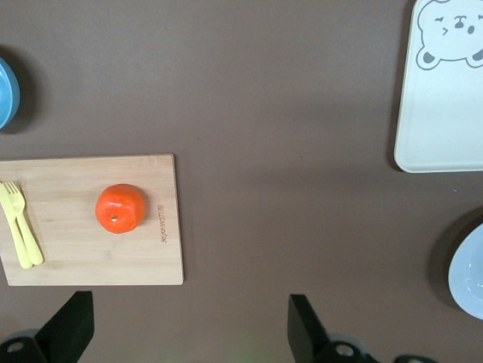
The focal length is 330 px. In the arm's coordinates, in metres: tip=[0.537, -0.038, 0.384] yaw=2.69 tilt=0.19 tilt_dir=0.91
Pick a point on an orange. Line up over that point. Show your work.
Orange: pixel (120, 204)
Spot straight below the gripper: (215, 159)
Error right in the image ≈ -0.141 m
Error up in the image ≈ -0.054 m
Image right, in the arm's axes = (cos(yaw), sin(yaw)) = (cos(2.69), sin(2.69)) = (-0.900, 0.436)
Image up, in the arm's axes = (-sin(yaw), cos(yaw)) = (-0.436, -0.900)
Move = error right × image right + error up × image up = -0.141 × (-0.900, 0.436) + (-0.054) × (-0.436, -0.900) = (0.150, -0.013) m
Goal = tip + move = (0.537, -0.038) + (0.150, -0.013) = (0.687, -0.051) m
Length of the move = √(0.150² + (-0.013)²) = 0.151 m
Lined up before moving (within 0.02 m)? 0.151 ≥ 0.02, so no
